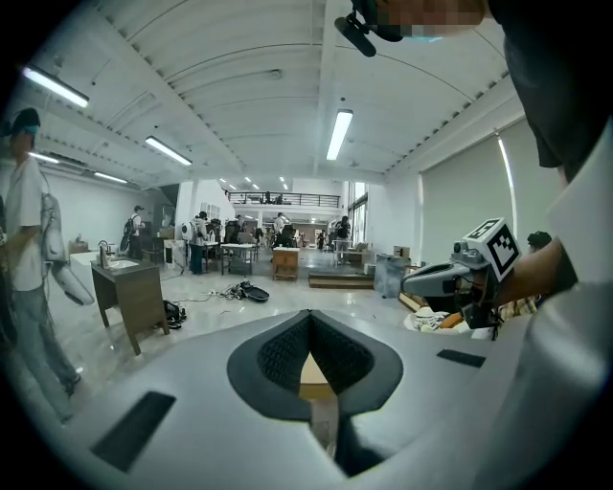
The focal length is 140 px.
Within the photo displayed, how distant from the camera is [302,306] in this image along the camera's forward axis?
2210mm

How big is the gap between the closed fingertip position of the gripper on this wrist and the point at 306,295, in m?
2.769

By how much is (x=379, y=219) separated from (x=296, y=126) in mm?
3355

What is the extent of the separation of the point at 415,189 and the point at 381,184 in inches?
48.06

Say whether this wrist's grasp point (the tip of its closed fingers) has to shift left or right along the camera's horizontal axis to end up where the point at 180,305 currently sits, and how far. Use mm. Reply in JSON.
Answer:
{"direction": "left", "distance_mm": 1881}

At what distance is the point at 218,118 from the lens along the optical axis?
1650mm

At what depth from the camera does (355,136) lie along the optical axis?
2196 millimetres

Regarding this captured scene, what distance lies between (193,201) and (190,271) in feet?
6.742

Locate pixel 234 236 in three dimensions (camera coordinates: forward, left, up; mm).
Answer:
(4211, 2266, 119)

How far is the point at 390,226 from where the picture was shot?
347.9 centimetres

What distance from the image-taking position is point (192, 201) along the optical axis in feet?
11.784

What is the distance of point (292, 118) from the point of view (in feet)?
6.020

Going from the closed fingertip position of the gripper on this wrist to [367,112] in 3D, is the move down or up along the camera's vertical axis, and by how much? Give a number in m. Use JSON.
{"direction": "up", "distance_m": 1.913}

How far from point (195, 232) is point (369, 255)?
16.265ft

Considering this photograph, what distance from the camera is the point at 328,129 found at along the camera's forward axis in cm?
209.6

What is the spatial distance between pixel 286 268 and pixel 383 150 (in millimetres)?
3517

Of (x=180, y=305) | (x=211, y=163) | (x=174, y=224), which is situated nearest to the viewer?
(x=180, y=305)

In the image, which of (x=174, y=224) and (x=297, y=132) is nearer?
(x=297, y=132)

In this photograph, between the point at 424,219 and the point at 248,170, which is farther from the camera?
the point at 248,170

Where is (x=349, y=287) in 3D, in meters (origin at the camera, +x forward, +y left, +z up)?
(3.163, -0.963, -1.081)

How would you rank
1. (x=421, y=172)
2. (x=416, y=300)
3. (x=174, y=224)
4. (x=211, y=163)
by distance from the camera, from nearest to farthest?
(x=416, y=300) < (x=421, y=172) < (x=211, y=163) < (x=174, y=224)

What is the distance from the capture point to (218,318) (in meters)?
1.582

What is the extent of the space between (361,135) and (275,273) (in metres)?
3.509

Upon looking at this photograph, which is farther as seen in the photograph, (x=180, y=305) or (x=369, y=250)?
(x=369, y=250)

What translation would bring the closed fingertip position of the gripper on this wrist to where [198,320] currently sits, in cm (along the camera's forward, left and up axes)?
(132.3, 137.2, -95.0)

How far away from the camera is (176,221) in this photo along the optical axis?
3.712 m

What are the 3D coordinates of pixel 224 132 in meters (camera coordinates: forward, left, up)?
(2.038, 1.490, 1.959)
